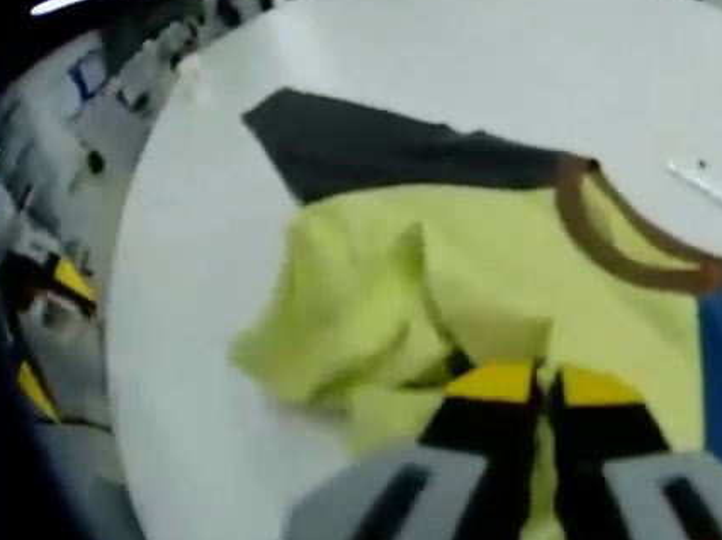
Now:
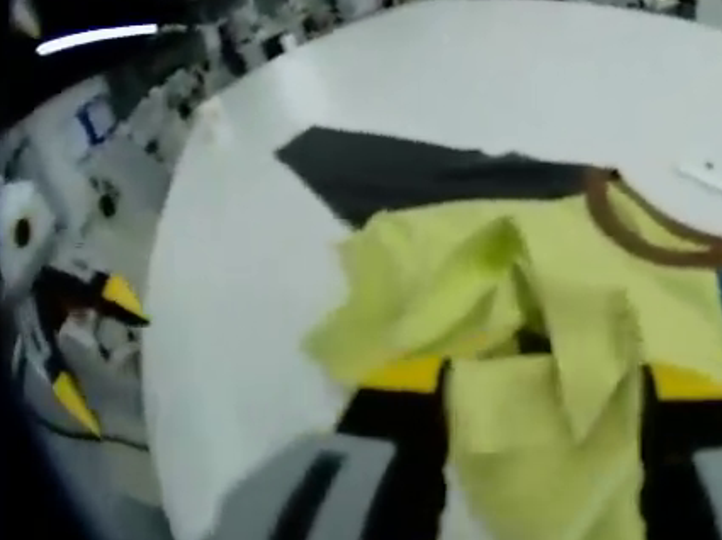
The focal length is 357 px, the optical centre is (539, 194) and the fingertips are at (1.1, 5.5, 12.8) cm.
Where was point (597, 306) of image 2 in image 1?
[550, 331]
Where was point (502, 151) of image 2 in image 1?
[470, 129]
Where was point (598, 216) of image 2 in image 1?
[568, 218]
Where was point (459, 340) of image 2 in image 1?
[387, 357]
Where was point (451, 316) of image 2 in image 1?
[379, 330]
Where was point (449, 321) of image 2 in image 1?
[377, 336]
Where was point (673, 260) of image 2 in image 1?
[649, 279]
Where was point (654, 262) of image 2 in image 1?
[627, 279]
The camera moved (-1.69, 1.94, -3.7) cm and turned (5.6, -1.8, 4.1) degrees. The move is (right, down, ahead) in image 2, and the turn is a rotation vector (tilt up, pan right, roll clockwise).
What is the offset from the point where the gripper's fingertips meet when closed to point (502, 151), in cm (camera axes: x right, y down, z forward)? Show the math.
Match in image 1: (470, 129)
Lens distortion: small
With the camera's turn undone = (470, 129) rotated by (-5.6, 1.8, -4.1) degrees = (479, 169)
Disparity in x = 479 - 502 = -23 px
Pixels from centre = 479 - 539 = -60 px
Depth = (focal length * move right - pixels from centre * move ahead) / disparity = (357 * (-1.69) - (-60) * (-3.7)) / (-23) = (-603.33 - 222) / (-23) = -825.33 / (-23) = 35.9 cm
Right of the camera = (x - centre x) * depth / focal length = (502 - 539) * 35.9 / 357 = -3.7 cm
Down from the camera = (y - centre y) * depth / focal length = (151 - 194) * 35.9 / 357 = -4.3 cm
From the fingertips = (right, down, depth) - fingertips = (-3.7, -4.3, 35.9) - (1.1, 5.5, 12.8) = (-4.8, -9.8, 23.1) cm
Between the fingers? no
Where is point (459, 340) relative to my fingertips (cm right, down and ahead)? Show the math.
Match in image 1: (387, 357)
Lens distortion: too large to triangulate
Depth by eye ~ 16.8 cm
Right of the camera ~ -4.1 cm
Down from the camera ~ 7.4 cm
From the fingertips = (right, down, depth) - fingertips = (-4.1, 7.4, 16.8) - (1.1, 5.5, 12.8) = (-5.2, 1.9, 4.0) cm
Between the fingers? no
